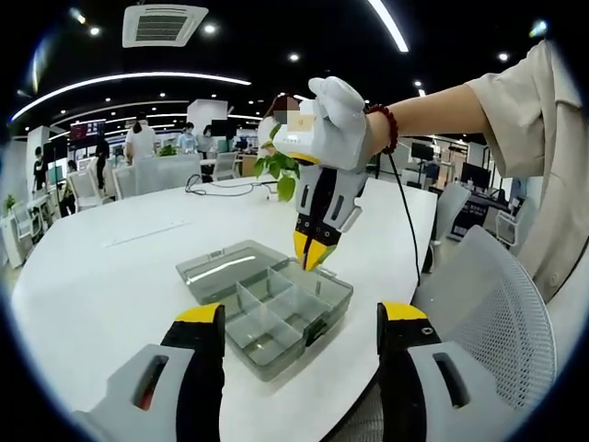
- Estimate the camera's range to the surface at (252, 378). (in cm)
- 15.1cm
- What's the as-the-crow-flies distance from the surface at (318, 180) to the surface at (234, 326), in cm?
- 21.3cm
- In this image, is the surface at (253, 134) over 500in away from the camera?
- no
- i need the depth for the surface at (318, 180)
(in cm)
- 21.1cm
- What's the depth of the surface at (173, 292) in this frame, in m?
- 0.255m
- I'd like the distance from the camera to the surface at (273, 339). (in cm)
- 20.7cm
